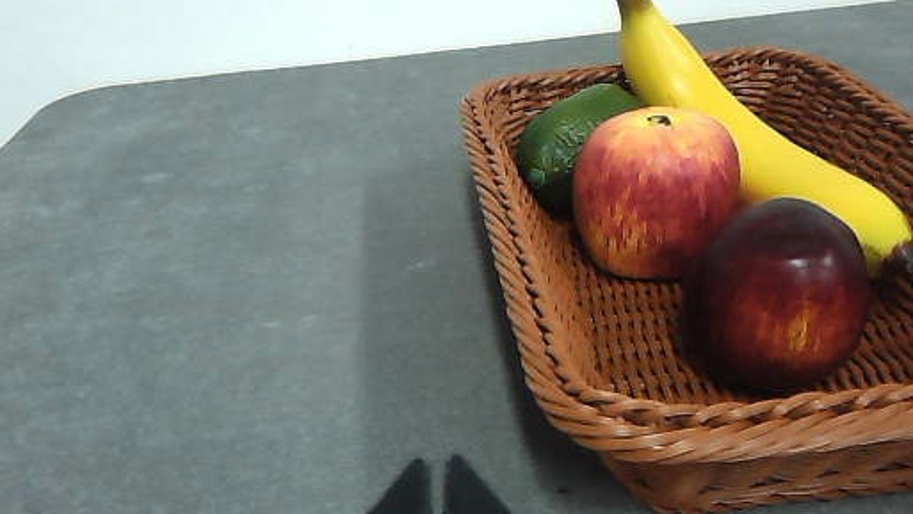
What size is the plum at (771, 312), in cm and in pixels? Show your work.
Real size: about 6.7 cm
Edge pixels: (736, 384), (823, 209)
Size in the image = sqrt((823 - 736)^2 + (384 - 209)^2) = 195 px
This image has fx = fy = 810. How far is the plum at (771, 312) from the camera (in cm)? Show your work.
Distance = focal length * real size / size in the image = 810 * 6.7 / 195 = 27.8 cm
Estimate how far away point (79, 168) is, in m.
0.555
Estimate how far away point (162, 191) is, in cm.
51.0
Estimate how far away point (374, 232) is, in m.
0.441
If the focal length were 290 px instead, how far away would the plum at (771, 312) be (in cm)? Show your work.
Distance = focal length * real size / size in the image = 290 * 6.7 / 195 = 10.0 cm
